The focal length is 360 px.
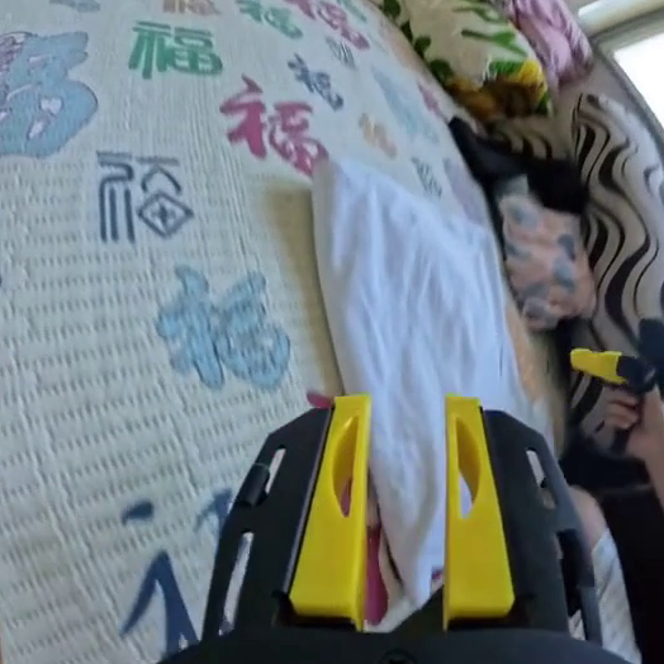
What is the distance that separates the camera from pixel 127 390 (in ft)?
0.509

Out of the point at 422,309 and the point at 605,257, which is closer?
the point at 422,309

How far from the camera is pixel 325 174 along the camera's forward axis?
0.254m

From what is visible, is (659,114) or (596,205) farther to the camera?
(659,114)

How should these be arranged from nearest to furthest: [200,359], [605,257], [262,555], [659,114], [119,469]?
[262,555] < [119,469] < [200,359] < [605,257] < [659,114]

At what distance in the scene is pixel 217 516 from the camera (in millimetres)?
158

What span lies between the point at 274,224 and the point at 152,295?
0.100 metres

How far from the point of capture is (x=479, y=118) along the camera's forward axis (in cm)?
86.3

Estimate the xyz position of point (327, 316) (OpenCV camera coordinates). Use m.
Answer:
(-0.003, -0.011, 0.249)

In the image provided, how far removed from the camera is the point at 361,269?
254mm

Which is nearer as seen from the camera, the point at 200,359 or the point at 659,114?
the point at 200,359

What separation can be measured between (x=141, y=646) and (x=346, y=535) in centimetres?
12.9

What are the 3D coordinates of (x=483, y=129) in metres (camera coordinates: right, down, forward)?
(0.384, -0.577, 0.853)

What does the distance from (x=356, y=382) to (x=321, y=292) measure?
6.7cm

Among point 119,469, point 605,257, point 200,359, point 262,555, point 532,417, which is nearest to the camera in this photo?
point 262,555

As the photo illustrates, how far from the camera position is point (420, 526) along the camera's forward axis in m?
0.223

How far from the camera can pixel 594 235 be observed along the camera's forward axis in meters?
0.563

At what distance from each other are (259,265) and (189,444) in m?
0.116

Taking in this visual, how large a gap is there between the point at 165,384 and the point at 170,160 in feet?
0.465

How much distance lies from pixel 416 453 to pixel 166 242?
21.6 centimetres

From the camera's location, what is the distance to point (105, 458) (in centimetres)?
13.8

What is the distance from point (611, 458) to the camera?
465 millimetres

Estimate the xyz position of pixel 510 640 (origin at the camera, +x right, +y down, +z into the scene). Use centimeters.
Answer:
(2.6, 4.8, 3.7)
